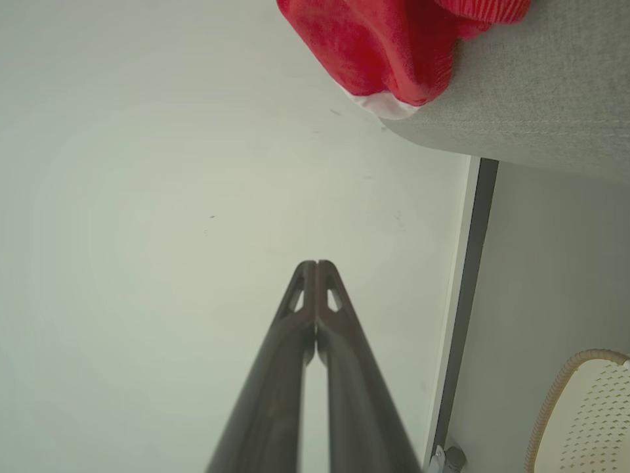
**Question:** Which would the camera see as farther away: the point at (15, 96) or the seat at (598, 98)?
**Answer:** point at (15, 96)

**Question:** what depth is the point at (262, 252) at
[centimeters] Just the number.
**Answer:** 68.0

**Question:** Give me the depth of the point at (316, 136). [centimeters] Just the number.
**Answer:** 60.8

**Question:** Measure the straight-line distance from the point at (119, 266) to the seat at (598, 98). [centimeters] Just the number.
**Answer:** 75.6

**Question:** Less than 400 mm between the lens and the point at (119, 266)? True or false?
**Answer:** False.

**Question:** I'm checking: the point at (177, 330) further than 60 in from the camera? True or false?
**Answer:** False.

